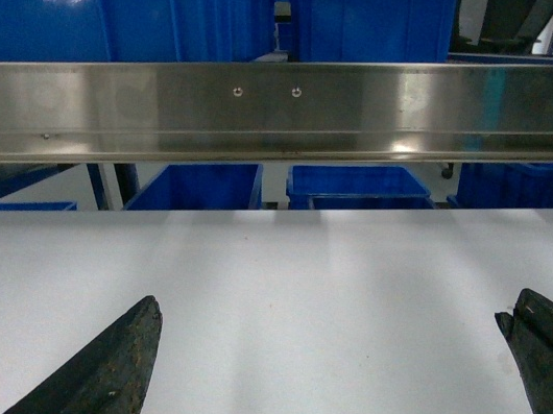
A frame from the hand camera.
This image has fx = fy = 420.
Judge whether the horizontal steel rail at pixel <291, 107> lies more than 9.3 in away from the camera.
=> Yep.
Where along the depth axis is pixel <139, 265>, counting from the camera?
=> Around 17 in.
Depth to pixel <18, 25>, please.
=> Around 16 in.
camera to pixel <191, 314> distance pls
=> Around 15 in.
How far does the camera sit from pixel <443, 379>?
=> Around 12 in.
